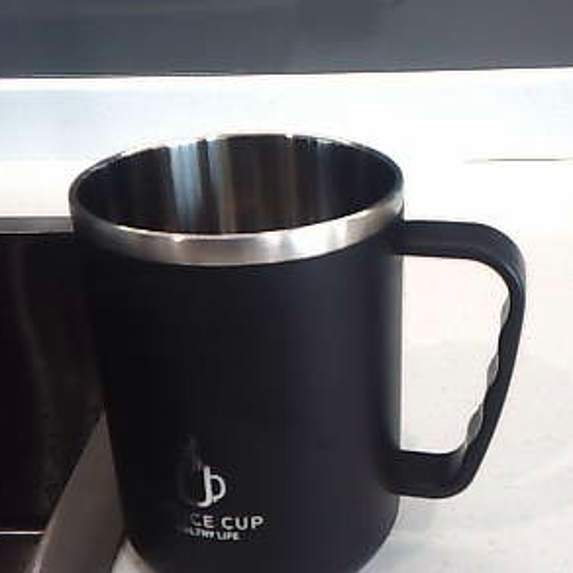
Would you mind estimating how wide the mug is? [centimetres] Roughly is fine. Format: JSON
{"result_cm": 10}
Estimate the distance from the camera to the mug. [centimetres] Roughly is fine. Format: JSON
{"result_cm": 19}
